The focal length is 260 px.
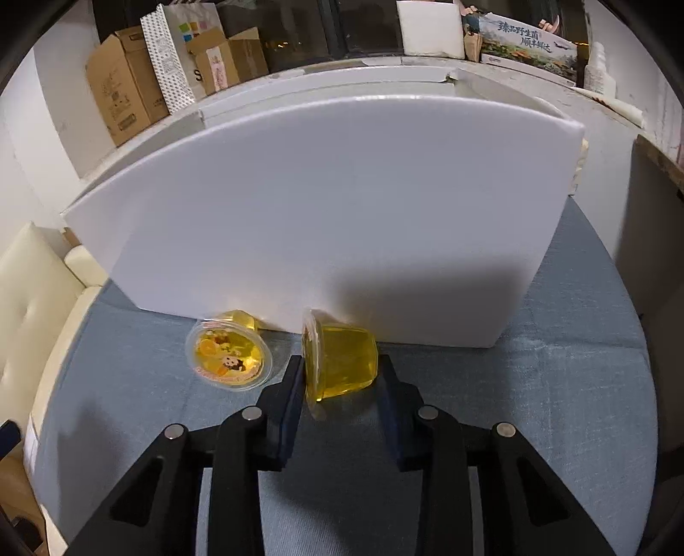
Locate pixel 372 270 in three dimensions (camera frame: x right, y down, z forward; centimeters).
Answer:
(1.3, -0.9, 9.5)

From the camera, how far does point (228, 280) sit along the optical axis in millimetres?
119

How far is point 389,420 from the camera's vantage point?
0.082 meters

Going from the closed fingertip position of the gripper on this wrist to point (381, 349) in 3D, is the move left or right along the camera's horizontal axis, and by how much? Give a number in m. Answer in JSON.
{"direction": "right", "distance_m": 0.023}

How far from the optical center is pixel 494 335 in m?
0.115

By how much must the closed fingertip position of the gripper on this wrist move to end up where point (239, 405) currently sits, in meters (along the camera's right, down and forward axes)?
(-0.056, 0.025, 0.002)

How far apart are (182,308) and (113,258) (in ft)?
0.212

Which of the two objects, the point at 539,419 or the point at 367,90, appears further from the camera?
the point at 367,90

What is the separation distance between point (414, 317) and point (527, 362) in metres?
0.077

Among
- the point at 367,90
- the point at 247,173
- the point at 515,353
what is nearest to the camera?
the point at 247,173

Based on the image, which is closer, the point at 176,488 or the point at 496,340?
the point at 176,488

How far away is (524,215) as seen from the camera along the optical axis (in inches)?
2.40

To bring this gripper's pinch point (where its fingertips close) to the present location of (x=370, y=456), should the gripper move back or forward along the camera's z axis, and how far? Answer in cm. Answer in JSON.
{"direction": "back", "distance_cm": 2.3}

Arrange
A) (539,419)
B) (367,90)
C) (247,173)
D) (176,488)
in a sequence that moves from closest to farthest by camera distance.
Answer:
(176,488)
(247,173)
(539,419)
(367,90)

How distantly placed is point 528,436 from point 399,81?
0.926 ft

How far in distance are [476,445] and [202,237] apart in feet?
0.415

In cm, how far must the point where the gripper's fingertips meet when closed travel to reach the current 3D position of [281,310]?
4.1

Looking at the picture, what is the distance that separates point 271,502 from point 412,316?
4.50 inches

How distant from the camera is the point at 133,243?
0.110m

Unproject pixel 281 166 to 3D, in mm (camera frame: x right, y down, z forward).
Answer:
(-16, -36, 66)

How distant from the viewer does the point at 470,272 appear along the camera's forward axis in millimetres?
85

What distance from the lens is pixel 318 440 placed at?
0.115 m

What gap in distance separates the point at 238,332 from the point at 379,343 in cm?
7.4

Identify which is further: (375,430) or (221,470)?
(375,430)

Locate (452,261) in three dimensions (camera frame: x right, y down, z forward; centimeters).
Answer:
(3.9, -1.2, 8.3)

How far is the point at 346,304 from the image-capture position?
0.380ft

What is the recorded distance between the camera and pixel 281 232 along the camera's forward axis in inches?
3.44
